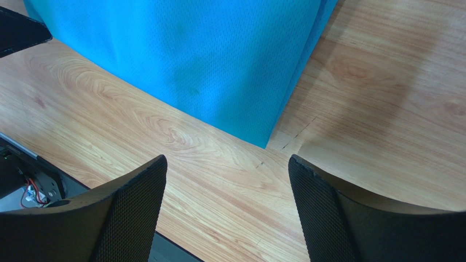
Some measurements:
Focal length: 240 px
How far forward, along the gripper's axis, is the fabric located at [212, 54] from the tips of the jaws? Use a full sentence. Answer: Along where the gripper points, the separation between its tips and the fabric located at [212, 54] is 38 mm.
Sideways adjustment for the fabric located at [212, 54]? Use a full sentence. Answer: The left-right offset of the fabric located at [212, 54] with respect to the end effector is 9 mm left.
